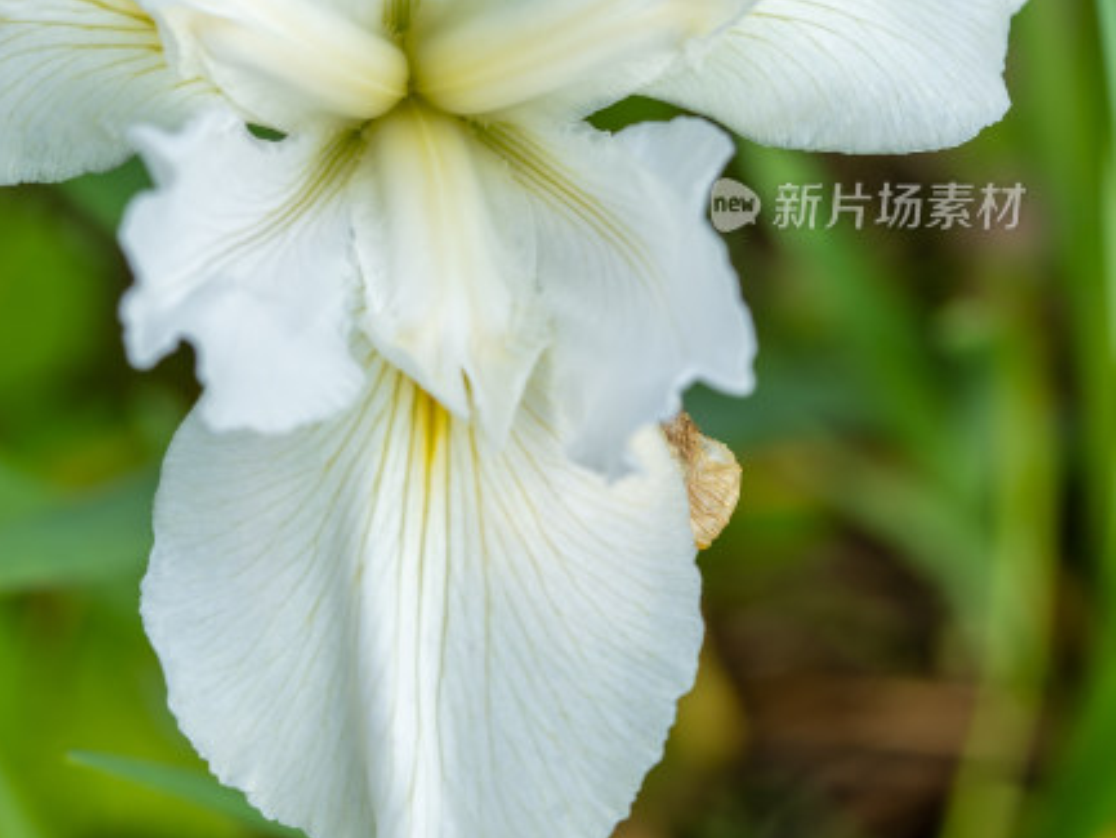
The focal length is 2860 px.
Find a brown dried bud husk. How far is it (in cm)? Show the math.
Position in the image: (704, 478)
Endpoints: (684, 413), (722, 532)
Apparent size = √((722 − 684)² + (532 − 413)²) = 125 px
Real size ≈ 1.0 cm
Depth = focal length × real size / apparent size = 2860 × 1.0 / 125 = 22.9 cm
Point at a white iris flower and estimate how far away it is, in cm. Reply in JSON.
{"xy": [408, 184], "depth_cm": 23.7}
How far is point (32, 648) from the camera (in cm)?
39.9
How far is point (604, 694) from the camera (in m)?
0.231
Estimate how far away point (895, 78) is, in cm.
23.8
